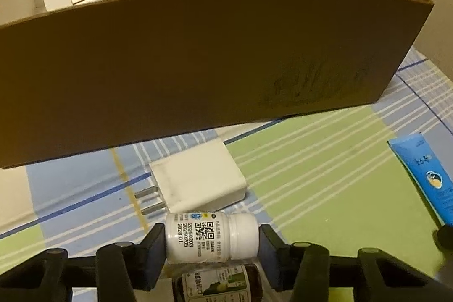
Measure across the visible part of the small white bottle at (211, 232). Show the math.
True span ≈ 2.4 cm
Edge pixels: (211, 212), (212, 261)
Span in pixels = √((212 - 211)² + (261 - 212)²) = 49 px
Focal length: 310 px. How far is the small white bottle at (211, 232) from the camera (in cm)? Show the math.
Depth = focal length · true span / span in pixels = 310 · 2.4 / 49 = 15.2 cm
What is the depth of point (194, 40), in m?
0.16
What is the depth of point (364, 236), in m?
0.20
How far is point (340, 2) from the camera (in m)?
0.16
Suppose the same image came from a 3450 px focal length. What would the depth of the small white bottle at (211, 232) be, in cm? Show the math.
Depth = focal length · true span / span in pixels = 3450 · 2.4 / 49 = 169.0 cm
